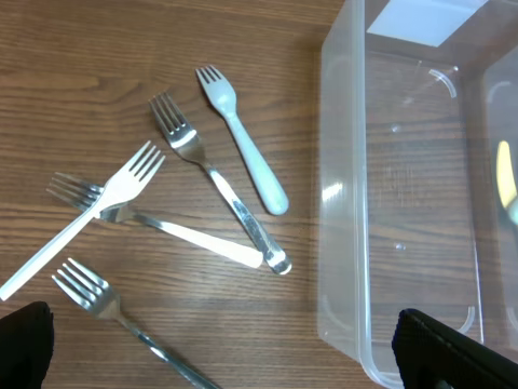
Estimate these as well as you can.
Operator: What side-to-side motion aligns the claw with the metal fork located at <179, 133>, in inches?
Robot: Approximately 1.6 in left.
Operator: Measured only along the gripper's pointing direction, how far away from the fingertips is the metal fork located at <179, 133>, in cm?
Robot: About 23.8 cm.
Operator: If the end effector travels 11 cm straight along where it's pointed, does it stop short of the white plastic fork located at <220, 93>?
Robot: yes
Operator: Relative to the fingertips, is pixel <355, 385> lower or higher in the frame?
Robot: Pixel <355, 385> is lower in the frame.
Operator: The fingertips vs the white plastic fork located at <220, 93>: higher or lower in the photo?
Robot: In the photo, the fingertips appear lower than the white plastic fork located at <220, 93>.
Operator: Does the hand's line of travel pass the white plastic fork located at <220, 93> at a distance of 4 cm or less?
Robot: yes
